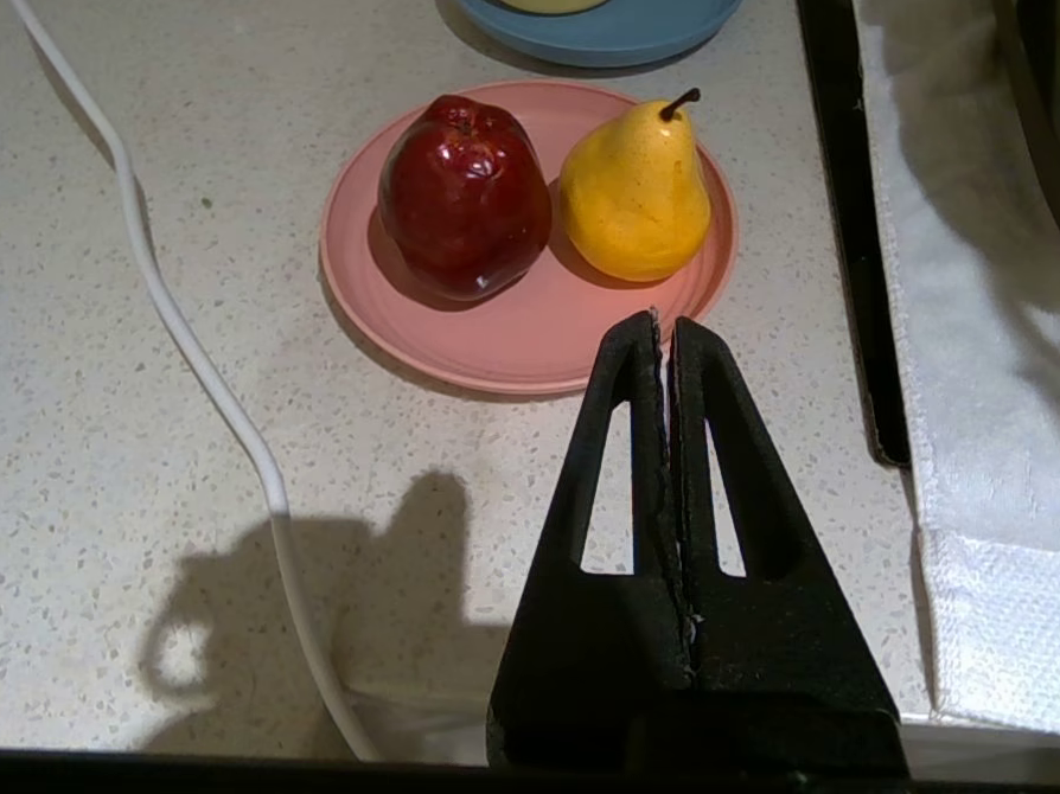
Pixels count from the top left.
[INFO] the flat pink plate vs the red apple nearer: red apple
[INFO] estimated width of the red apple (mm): 71
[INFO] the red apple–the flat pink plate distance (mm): 72
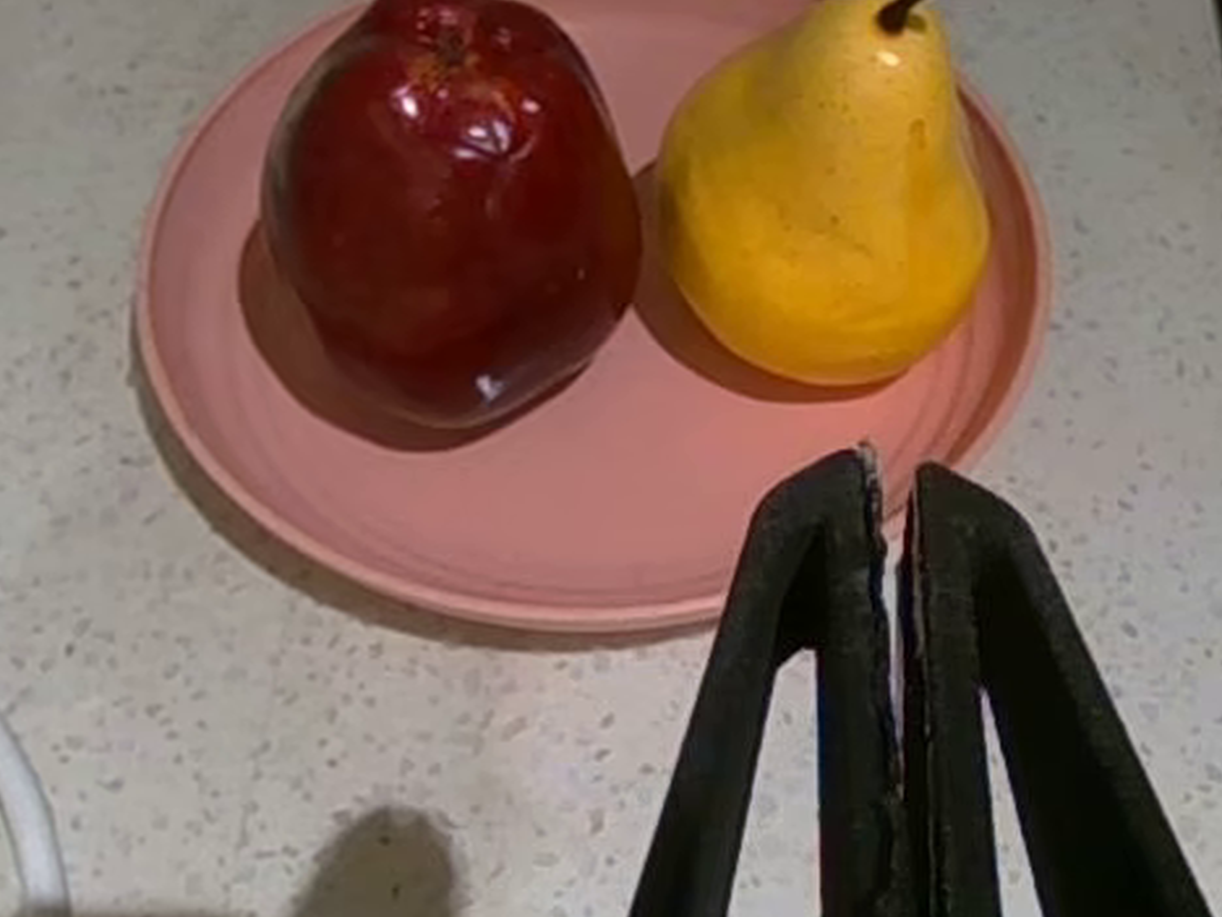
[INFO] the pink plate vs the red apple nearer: red apple
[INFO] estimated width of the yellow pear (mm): 63
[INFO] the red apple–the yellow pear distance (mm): 73
